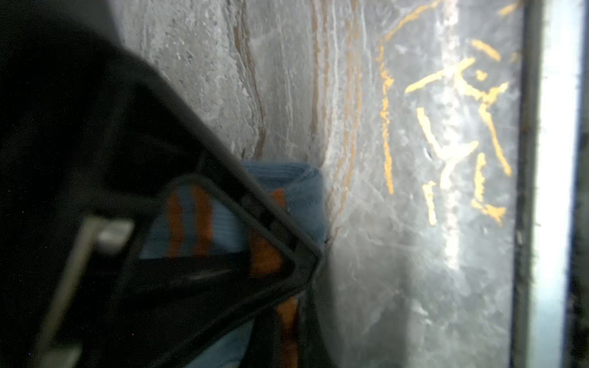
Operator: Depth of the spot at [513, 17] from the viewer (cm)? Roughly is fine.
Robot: 6 cm or so.
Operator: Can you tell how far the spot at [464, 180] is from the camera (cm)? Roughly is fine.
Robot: 7 cm from the camera.
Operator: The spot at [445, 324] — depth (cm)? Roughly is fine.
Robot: About 8 cm.
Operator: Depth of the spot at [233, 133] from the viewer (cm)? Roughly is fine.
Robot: It's about 10 cm away.
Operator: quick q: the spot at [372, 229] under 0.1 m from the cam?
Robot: Yes
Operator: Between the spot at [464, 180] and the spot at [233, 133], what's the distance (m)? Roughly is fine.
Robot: About 0.09 m apart.
